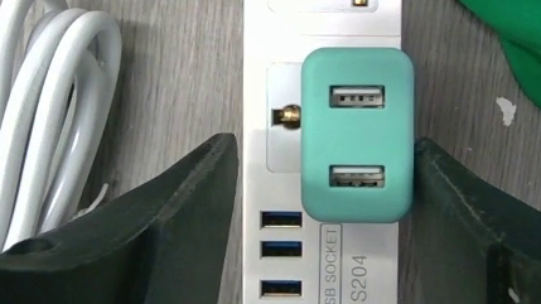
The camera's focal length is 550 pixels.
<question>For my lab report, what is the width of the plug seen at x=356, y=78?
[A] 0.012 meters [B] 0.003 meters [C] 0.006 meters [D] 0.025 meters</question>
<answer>[D]</answer>
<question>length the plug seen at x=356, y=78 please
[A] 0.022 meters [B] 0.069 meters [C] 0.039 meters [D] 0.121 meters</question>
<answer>[C]</answer>
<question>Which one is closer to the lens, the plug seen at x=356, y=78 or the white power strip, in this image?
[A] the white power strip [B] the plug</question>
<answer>[B]</answer>
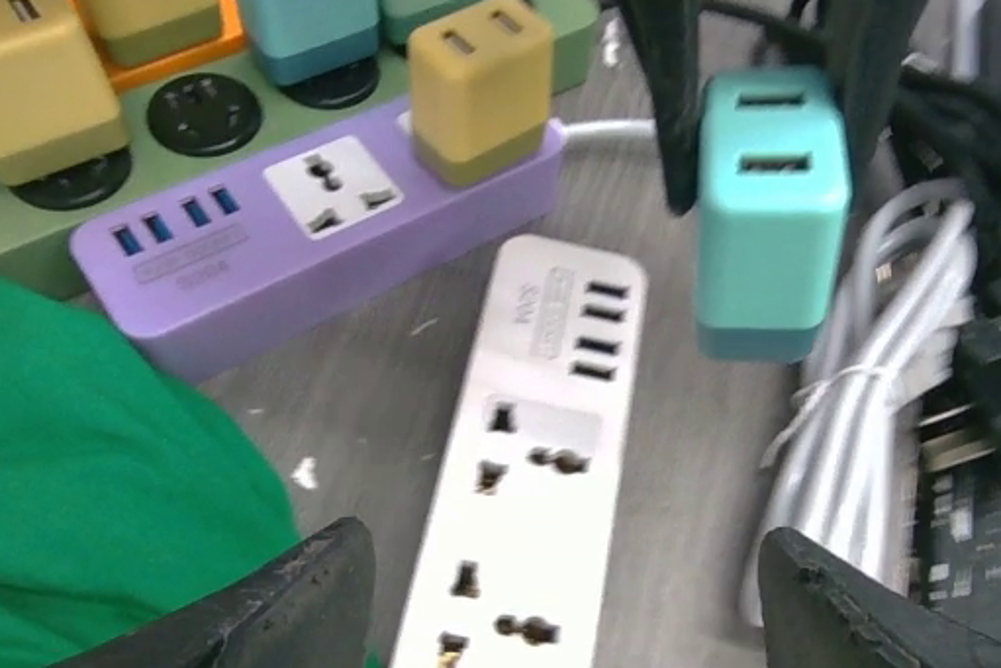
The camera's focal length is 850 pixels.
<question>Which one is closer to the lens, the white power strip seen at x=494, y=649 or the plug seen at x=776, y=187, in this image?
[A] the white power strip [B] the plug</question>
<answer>[B]</answer>
